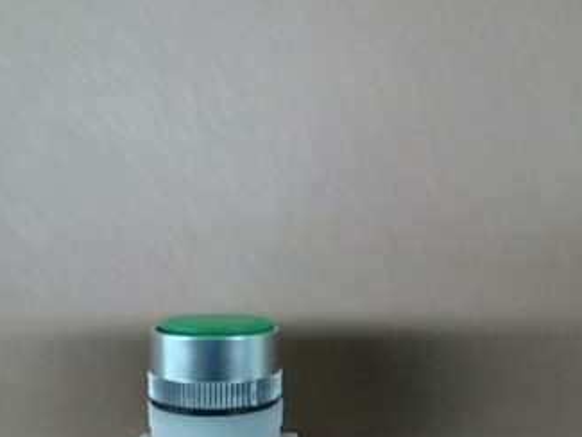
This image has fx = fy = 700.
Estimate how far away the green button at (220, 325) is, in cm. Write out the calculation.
Real span ~ 2.3 cm
Endpoints: (158, 325), (273, 325)
Apparent span = 273 - 158 = 115 px
Distance = focal length * real span / apparent span = 700 * 2.3 / 115 = 14.0 cm
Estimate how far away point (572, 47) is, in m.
0.166
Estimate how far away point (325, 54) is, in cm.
16.5
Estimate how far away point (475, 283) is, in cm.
17.0
